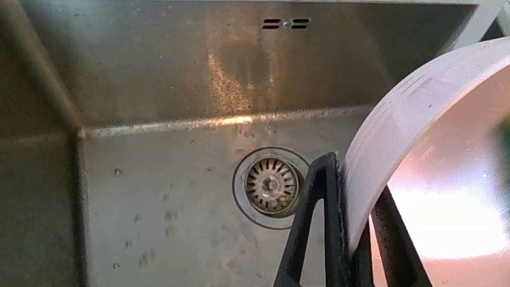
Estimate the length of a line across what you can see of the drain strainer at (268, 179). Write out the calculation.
True size ≈ 11.1 cm
Edge pixels: (255, 222), (278, 148)
Size in pixels = √((278 - 255)² + (222 - 148)²) = 77 px
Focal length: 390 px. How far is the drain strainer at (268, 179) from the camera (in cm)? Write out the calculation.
Depth = focal length × true size / size in pixels = 390 × 11.1 / 77 = 56.2 cm
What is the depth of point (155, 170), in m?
0.504
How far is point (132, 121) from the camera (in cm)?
50.2
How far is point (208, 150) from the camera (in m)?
0.531
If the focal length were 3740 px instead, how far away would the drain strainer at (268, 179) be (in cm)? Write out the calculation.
Depth = focal length × true size / size in pixels = 3740 × 11.1 / 77 = 539.1 cm
